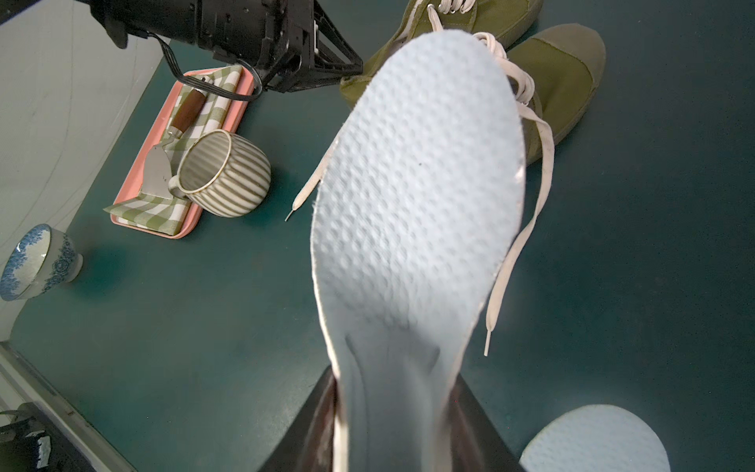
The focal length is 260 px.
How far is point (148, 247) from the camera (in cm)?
43.6
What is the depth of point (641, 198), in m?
0.244
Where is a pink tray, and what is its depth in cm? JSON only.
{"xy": [132, 184], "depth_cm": 49.3}
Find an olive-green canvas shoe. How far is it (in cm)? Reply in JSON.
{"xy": [504, 18], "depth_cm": 31.4}
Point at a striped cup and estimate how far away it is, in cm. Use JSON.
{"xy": [221, 177], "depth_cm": 32.1}
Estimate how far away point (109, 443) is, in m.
0.339
